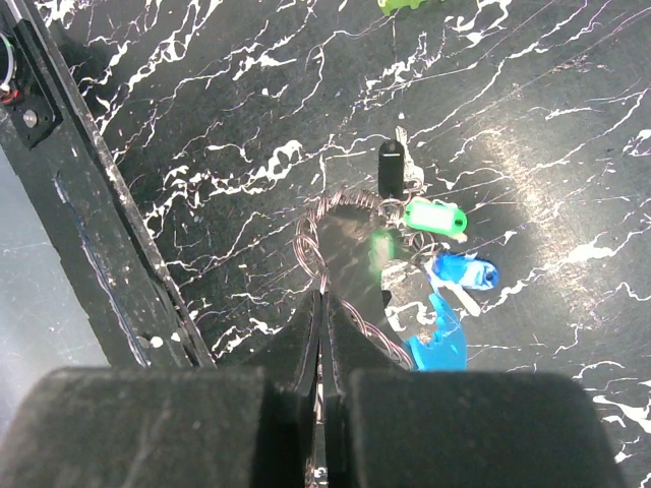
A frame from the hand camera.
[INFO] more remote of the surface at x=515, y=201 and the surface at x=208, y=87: The surface at x=208, y=87
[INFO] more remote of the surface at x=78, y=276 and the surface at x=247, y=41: The surface at x=78, y=276
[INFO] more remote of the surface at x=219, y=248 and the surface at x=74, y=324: The surface at x=74, y=324
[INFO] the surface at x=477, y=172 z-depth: 30.1 centimeters
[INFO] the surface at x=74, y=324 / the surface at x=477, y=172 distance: 50.4 centimeters
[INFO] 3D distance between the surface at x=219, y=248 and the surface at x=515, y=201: 27.2 centimeters
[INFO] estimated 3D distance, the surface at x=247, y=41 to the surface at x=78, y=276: 34.6 centimeters
